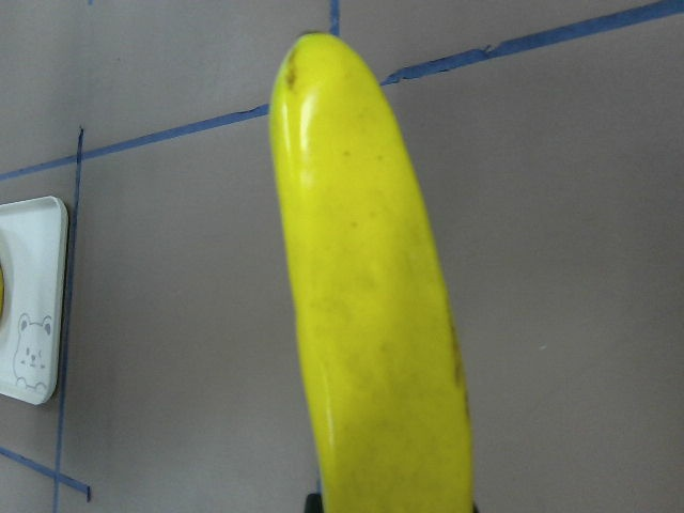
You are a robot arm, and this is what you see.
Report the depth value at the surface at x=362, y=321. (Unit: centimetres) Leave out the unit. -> 12.6
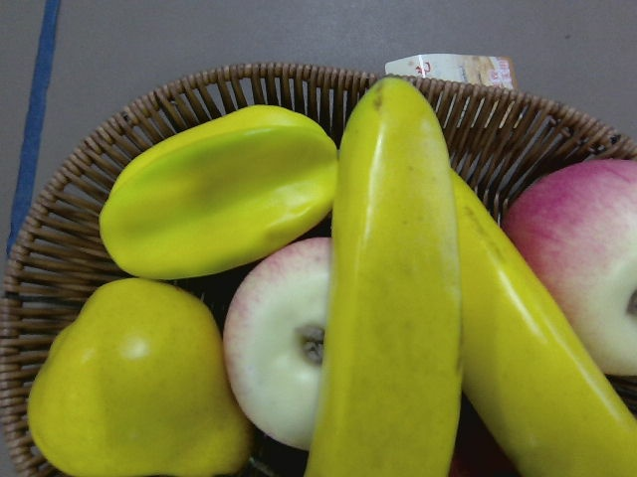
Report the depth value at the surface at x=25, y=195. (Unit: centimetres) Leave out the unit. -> 24.4
